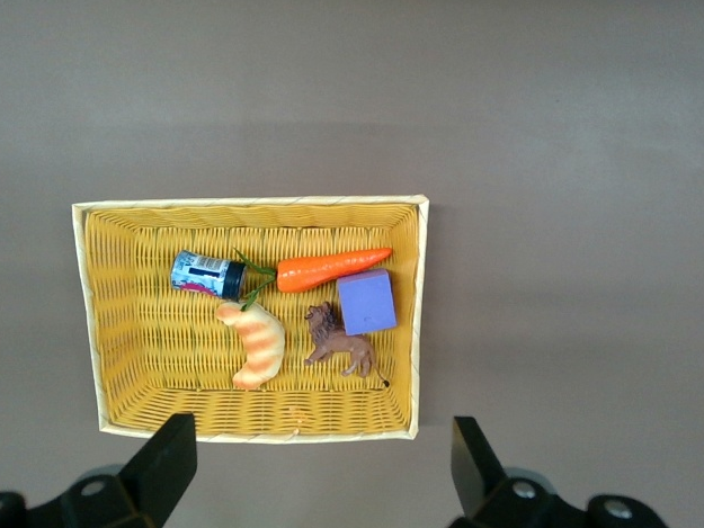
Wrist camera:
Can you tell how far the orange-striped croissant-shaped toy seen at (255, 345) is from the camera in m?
0.527 metres
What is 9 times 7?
It is 63.
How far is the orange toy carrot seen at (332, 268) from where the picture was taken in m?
0.522 metres
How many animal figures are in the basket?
There is one animal figure in the basket.
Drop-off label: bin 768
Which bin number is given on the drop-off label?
The label gives bin 768.
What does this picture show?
It shows a rectangular woven basket holding a handful of small toys and objects, with a black gripper reaching in from the bottom edge.
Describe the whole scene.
A yellow woven basket with a pale rim sits on a plain grey surface, seen from above. Inside it are a toy carrot, a purple block, a lion figure, a croissant-shaped item and a small blue container with a dark end. Two black gripper fingers show at the bottom of the view.
